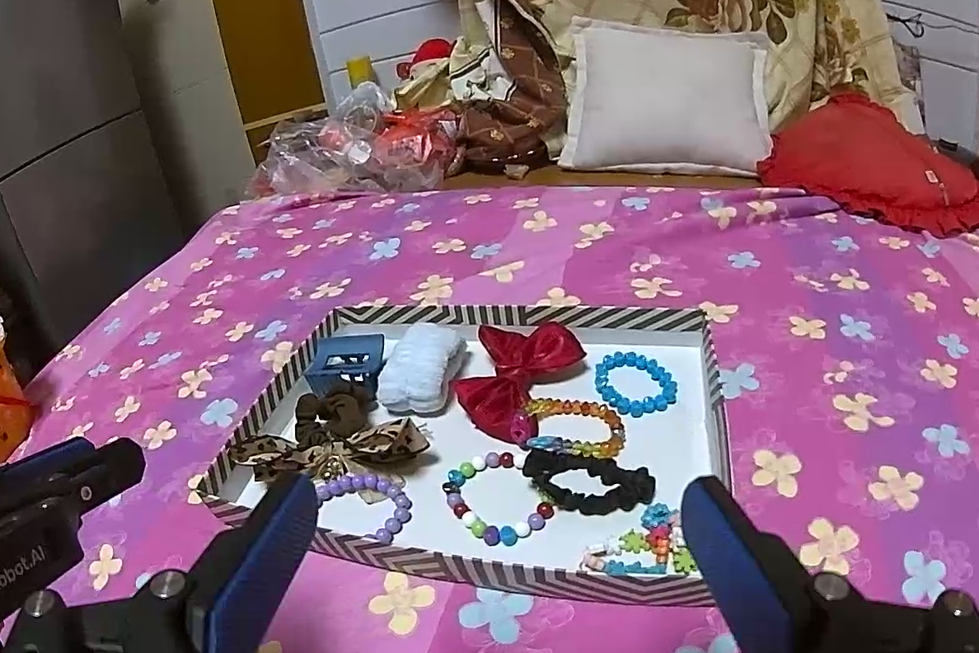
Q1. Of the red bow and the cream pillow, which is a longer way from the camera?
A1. the cream pillow

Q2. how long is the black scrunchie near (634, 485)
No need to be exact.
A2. 3 inches

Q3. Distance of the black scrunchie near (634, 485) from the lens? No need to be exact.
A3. 11 inches

